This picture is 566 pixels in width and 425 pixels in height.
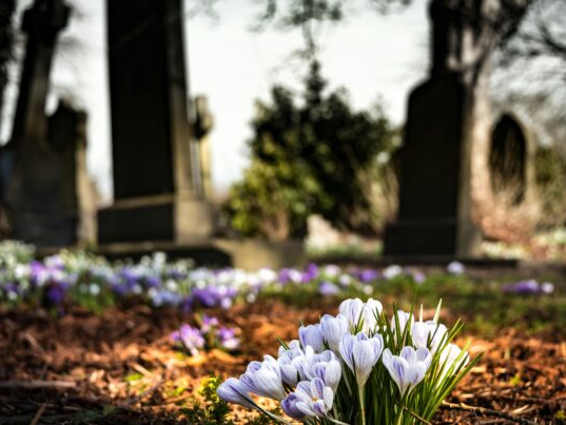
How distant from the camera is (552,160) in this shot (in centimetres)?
1858

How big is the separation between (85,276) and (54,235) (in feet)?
21.2

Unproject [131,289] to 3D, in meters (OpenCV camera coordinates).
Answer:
(-1.21, 0.61, 5.12)

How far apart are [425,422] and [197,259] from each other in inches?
246

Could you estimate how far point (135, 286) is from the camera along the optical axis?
5.05 meters

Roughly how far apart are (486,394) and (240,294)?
10.8ft

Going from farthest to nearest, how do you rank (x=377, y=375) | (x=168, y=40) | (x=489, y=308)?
(x=168, y=40)
(x=489, y=308)
(x=377, y=375)

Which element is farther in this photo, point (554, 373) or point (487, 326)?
point (487, 326)

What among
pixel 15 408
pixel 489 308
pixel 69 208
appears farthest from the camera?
pixel 69 208

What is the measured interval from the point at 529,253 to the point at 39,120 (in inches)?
393

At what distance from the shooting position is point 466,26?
41.9 ft

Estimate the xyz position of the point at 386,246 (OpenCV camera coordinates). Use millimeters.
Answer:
(1828, 597, 11323)

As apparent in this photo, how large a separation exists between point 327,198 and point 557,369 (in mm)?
14458

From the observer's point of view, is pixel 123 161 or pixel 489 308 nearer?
pixel 489 308

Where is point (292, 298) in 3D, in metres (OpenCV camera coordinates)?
(0.08, 0.71, 5.28)

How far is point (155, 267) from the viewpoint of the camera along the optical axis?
19.8 feet

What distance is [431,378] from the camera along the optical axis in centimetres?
152

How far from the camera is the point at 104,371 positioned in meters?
2.74

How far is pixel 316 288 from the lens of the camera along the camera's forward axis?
584cm

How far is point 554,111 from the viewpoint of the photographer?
2037 centimetres

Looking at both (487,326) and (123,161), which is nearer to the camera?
(487,326)

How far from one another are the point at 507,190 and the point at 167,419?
48.7ft

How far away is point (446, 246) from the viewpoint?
419 inches
